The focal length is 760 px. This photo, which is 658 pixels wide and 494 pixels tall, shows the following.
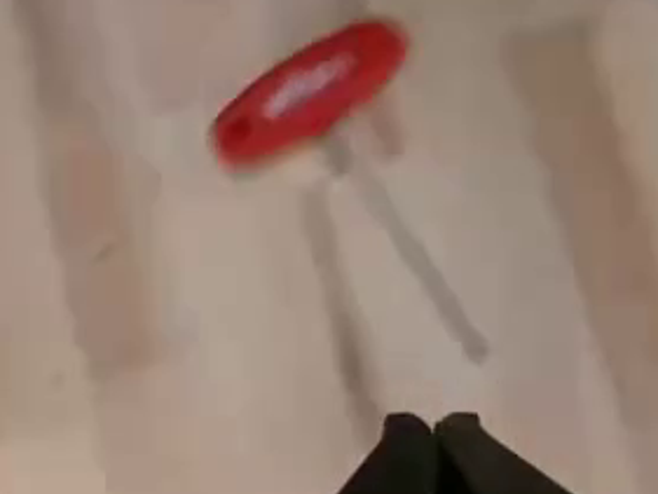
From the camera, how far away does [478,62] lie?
282mm

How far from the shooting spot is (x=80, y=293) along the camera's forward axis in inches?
10.96

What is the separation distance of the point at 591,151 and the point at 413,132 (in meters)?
0.064

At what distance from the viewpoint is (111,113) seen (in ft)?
0.951

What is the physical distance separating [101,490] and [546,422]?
0.159m

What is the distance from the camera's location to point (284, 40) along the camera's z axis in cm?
28.9

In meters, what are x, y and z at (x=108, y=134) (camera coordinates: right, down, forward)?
(-0.081, -0.041, 0.288)

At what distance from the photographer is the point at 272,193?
0.279 meters

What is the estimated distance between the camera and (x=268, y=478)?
261 millimetres

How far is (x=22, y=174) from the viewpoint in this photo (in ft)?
0.946

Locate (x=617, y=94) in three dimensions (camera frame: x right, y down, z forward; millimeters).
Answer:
(105, -55, 275)

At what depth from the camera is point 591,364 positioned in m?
0.259

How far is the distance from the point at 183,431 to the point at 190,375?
0.020 m

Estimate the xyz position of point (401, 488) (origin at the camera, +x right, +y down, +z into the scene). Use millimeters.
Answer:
(8, 25, 77)

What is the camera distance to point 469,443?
0.090 m

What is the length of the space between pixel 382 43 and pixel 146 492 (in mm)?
179

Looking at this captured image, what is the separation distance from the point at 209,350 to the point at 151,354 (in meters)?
0.021

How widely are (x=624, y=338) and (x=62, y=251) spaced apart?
0.205m
